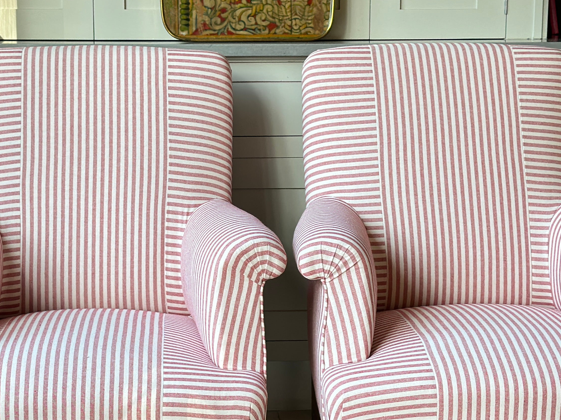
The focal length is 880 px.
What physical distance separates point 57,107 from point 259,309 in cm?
69

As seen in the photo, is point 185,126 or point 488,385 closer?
point 488,385

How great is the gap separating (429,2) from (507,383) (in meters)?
1.16

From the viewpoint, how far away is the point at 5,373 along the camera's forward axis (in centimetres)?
146

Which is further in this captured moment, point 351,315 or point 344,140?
point 344,140

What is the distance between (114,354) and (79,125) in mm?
588

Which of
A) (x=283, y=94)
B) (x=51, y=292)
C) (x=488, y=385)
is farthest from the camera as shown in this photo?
(x=283, y=94)

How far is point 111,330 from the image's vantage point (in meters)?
1.63

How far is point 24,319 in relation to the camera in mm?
1699

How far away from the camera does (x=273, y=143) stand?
2.16 meters

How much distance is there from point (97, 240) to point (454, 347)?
764 millimetres

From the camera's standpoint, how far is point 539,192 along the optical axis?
1.95 metres

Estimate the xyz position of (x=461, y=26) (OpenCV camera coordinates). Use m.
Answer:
(0.48, -0.48, 2.33)

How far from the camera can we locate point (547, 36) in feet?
7.77

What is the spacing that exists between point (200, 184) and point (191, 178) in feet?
0.08

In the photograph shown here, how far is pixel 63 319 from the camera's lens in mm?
1678

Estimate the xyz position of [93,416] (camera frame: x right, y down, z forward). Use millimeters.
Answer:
(-309, 342, 1449)

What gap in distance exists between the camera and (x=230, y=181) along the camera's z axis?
1.96 metres

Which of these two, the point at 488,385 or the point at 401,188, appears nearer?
the point at 488,385

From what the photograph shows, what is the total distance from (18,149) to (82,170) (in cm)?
14

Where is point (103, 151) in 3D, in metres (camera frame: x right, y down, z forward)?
(-0.38, -0.13, 1.88)

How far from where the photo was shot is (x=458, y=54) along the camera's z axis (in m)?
2.00

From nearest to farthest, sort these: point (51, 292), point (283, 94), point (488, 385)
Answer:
1. point (488, 385)
2. point (51, 292)
3. point (283, 94)
